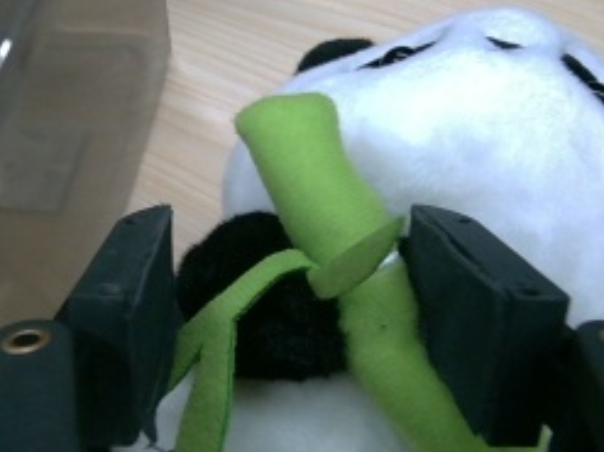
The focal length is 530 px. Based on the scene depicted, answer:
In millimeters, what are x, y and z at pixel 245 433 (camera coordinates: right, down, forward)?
(-10, 37, 95)

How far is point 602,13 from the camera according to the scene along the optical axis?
0.302m

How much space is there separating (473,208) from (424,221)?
1.9 cm

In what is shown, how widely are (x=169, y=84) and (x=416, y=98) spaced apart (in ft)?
0.621

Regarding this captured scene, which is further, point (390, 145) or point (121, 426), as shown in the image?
point (390, 145)

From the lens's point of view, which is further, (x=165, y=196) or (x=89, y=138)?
(x=165, y=196)

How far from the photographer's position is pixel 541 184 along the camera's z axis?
0.359ft

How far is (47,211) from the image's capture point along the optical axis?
6.06 inches

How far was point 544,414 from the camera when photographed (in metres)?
0.077

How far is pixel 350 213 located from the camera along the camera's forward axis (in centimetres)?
9.6

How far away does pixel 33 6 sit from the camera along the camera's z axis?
109 mm

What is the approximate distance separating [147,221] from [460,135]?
2.49 inches

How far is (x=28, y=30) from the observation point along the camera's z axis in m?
0.107

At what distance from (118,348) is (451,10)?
29.0 centimetres

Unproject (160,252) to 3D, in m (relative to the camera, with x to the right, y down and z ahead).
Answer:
(-0.024, 0.004, 0.087)

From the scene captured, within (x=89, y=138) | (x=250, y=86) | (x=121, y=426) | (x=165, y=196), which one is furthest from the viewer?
(x=250, y=86)

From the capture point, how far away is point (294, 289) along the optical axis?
9.7cm
